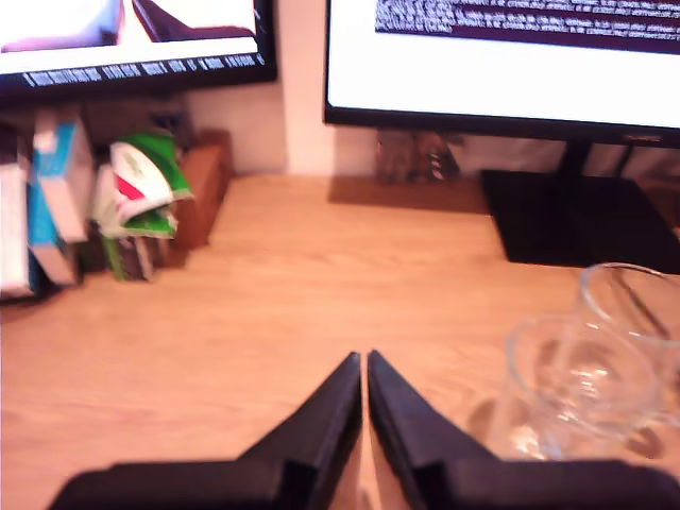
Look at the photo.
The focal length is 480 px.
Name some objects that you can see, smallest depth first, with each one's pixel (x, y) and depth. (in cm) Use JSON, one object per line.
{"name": "blue and white book", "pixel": [67, 183], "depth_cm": 34.1}
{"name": "blue and white book", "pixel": [57, 259], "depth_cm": 36.4}
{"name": "black computer monitor", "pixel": [51, 51], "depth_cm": 36.9}
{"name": "black computer monitor", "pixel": [582, 73], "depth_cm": 38.8}
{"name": "green and white packet", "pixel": [160, 149], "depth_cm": 43.5}
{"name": "brown wooden box", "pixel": [207, 168], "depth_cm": 46.6}

